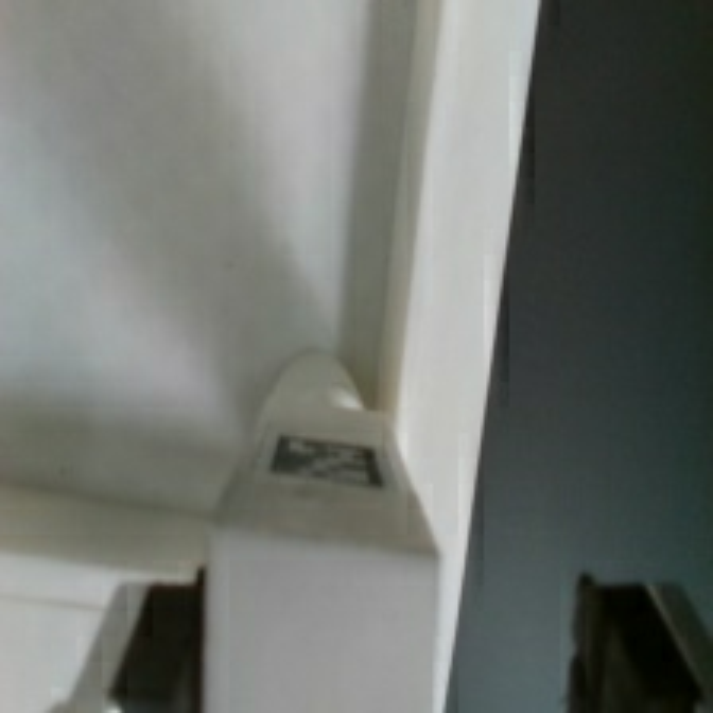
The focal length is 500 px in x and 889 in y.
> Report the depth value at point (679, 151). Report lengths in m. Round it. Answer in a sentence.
The depth is 0.18 m.
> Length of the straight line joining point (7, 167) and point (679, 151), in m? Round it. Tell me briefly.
0.22 m
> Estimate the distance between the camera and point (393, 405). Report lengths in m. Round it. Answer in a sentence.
Its depth is about 0.15 m.
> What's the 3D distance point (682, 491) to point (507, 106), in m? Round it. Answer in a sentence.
It comes to 0.13 m.
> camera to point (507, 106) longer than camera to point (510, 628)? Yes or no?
No.
